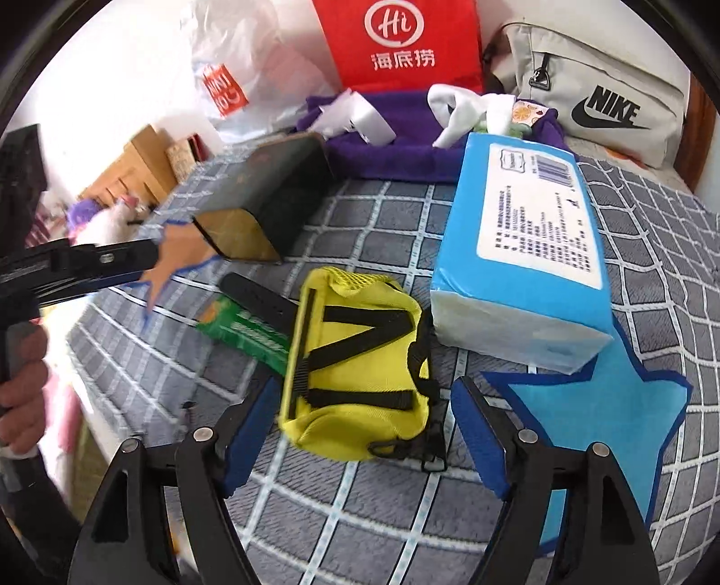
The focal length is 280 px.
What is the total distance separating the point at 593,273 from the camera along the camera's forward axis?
0.095m

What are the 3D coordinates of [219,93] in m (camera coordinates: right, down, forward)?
(-0.244, -0.354, 0.311)

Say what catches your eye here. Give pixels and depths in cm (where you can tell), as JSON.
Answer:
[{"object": "grey checked bedspread", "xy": [383, 216], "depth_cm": 22.2}, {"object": "blue tissue pack", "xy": [522, 252], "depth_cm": 10.8}, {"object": "purple towel", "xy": [405, 149], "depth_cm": 21.3}, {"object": "red bag", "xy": [396, 45]}, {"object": "green packet", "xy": [243, 329], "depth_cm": 17.5}, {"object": "yellow pouch", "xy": [360, 360], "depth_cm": 14.4}]

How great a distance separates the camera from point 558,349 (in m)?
0.108

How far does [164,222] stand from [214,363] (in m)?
0.298

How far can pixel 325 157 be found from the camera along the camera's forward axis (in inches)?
9.26

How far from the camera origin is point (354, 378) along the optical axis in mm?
138

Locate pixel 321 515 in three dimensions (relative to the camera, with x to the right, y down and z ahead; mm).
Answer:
(-24, 111, 115)

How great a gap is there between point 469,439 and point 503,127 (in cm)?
24.8

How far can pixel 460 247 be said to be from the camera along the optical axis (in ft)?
0.386

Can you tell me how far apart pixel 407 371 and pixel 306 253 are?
12.9cm

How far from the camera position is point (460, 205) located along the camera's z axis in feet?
0.436

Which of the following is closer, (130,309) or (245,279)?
(245,279)

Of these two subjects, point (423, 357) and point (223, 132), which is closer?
point (423, 357)

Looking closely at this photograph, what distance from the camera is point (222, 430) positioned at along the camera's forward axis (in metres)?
0.071

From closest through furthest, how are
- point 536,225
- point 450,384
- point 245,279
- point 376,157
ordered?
1. point 536,225
2. point 450,384
3. point 245,279
4. point 376,157

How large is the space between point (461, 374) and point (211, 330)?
0.171 m

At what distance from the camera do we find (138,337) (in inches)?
8.43
